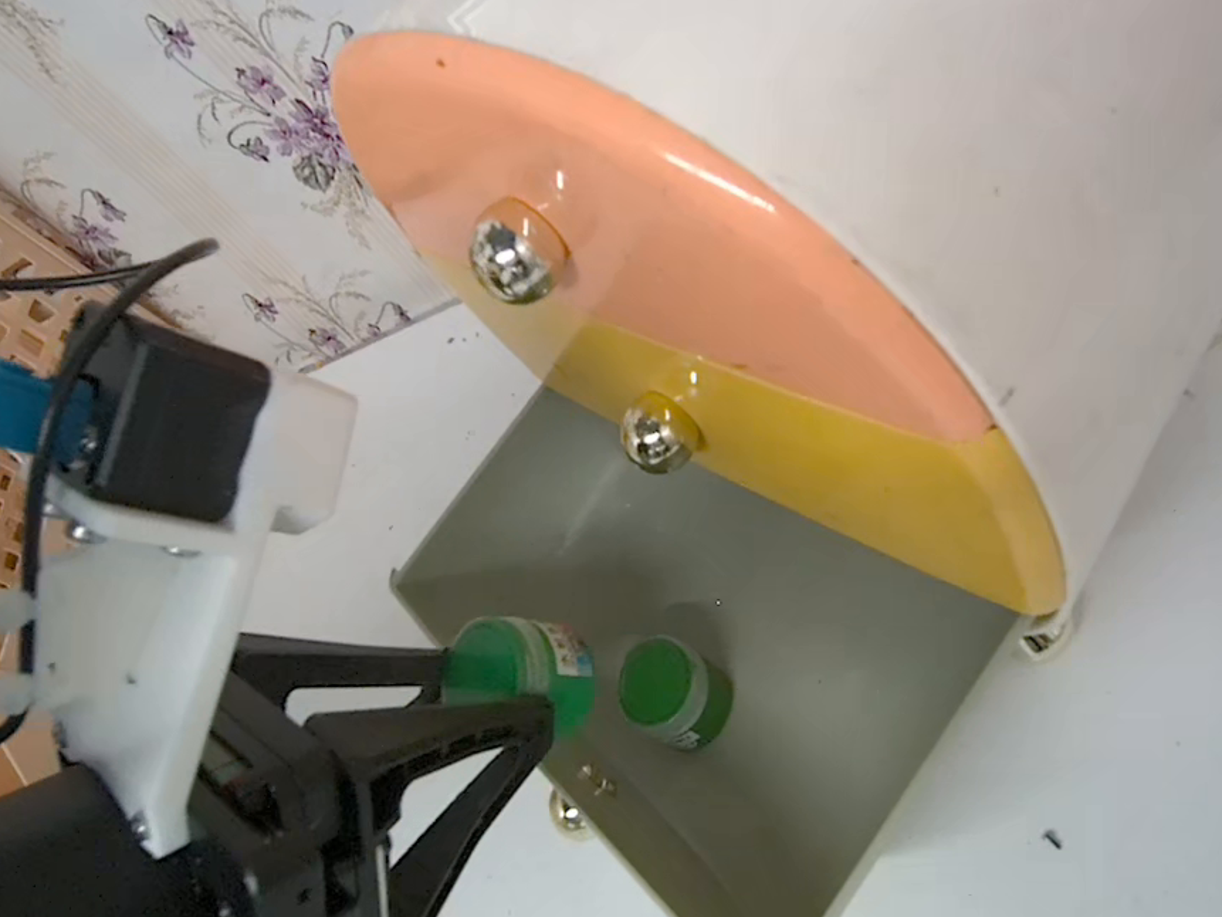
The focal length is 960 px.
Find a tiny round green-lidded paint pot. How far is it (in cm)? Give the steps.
Position in the image: (677, 694)
Opposite edges: (620, 663), (726, 723)
Span in the image = sqrt((726 - 620)^2 + (723 - 663)^2) = 122 px
Physical span: about 4.6 cm
Depth = focal length * physical span / span in the image = 960 * 4.6 / 122 = 36.2 cm
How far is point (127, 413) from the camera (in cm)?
18.3
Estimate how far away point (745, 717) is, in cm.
36.9
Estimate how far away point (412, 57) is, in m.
0.199
